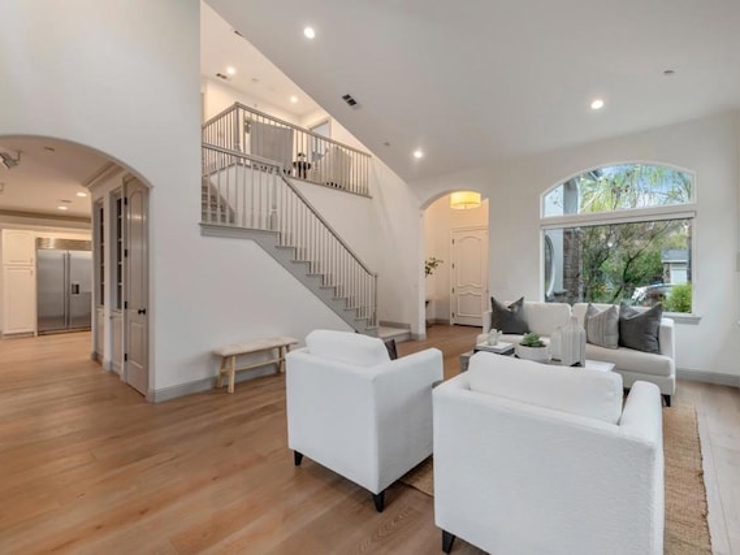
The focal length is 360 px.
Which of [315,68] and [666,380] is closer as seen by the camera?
[666,380]

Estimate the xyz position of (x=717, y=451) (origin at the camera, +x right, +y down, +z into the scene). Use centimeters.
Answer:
(254, 127, 258)

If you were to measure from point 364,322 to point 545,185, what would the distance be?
11.7 feet

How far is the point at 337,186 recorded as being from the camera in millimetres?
7155

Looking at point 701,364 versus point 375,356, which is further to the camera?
point 701,364

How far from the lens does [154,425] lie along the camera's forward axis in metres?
3.21

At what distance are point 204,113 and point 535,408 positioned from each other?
9.01 meters

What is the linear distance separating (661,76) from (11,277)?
36.6 feet

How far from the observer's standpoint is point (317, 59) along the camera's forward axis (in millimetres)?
4690

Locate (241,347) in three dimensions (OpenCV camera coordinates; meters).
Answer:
(-1.49, 0.82, 4.24)

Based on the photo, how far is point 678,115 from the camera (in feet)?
13.7

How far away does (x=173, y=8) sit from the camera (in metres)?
3.92

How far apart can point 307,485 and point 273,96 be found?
9.04 m

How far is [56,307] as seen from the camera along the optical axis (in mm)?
7865

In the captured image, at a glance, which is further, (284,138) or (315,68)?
(284,138)

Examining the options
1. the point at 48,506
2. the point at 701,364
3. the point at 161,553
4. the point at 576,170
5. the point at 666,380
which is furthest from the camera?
the point at 576,170

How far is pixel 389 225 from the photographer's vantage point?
24.5 ft

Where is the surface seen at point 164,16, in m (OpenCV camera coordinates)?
(-2.16, -2.76, 3.85)

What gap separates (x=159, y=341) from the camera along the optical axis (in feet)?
12.5

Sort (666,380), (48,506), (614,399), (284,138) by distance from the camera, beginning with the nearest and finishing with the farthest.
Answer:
1. (614,399)
2. (48,506)
3. (666,380)
4. (284,138)

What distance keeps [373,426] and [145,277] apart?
10.6 feet

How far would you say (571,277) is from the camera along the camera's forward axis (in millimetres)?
5321

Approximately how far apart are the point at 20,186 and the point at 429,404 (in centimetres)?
722
